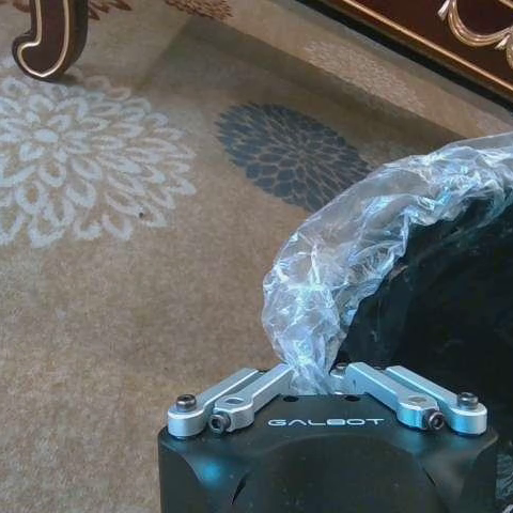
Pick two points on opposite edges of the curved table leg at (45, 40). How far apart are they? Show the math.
Actual size ≈ 10.8 cm
Endpoints: (15, 40), (84, 40)
Size in pixels = 84 - 15 = 69 px
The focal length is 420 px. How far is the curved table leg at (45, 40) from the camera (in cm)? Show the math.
Distance = focal length * actual size / size in pixels = 420 * 10.8 / 69 = 65.7 cm
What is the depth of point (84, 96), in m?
0.733
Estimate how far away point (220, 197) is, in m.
0.706
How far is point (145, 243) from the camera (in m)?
0.578
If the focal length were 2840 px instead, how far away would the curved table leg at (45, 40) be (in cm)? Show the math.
Distance = focal length * actual size / size in pixels = 2840 * 10.8 / 69 = 444.5 cm
